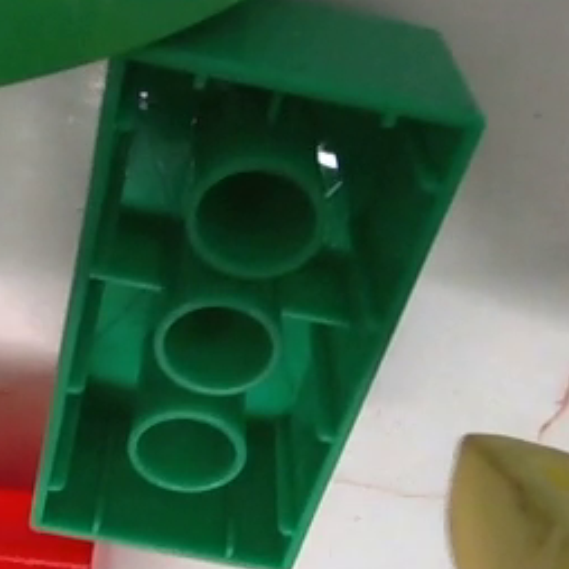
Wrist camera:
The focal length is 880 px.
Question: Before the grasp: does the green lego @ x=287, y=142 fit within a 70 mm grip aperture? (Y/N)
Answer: Y.

